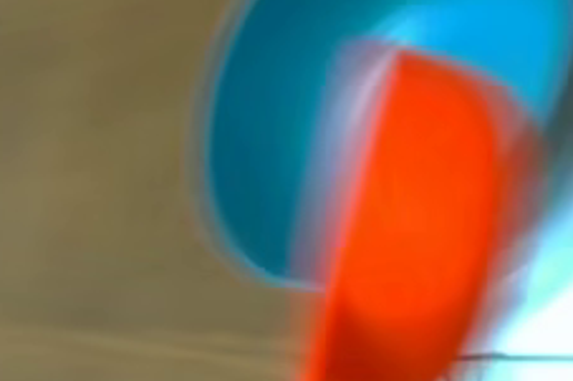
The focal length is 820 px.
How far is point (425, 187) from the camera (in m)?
0.11
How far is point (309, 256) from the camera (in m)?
0.33
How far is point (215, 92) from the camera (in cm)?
34.6
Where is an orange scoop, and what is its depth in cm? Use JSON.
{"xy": [435, 182], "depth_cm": 10.9}
